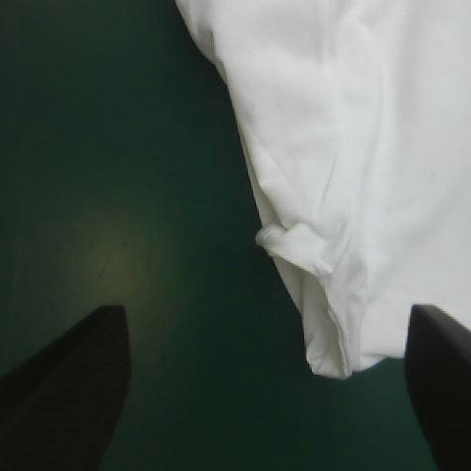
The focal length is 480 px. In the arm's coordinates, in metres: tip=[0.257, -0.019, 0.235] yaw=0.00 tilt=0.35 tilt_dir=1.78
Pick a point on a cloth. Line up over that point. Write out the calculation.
Cloth: pixel (412, 130)
Going straight down, the gripper lands at: (289, 263)
Offset right in the image ≈ 0.069 m
Offset up in the image ≈ 0.072 m
Image right, in the arm's axes = (cos(yaw), sin(yaw)) = (cos(0.00), sin(0.00)) = (1.000, 0.000)
Image up, in the arm's axes = (-sin(yaw), cos(yaw)) = (0.000, 1.000)
Move = offset right × image right + offset up × image up = 0.069 × (1.000, 0.000) + 0.072 × (0.000, 1.000) = (0.069, 0.072) m
Target = tip + move = (0.257, -0.019) + (0.069, 0.072) = (0.326, 0.053) m
Length of the move = √(0.069² + 0.072²) = 0.100 m
Already lined up (within 0.02 m)? 0.100 ≥ 0.02, so no
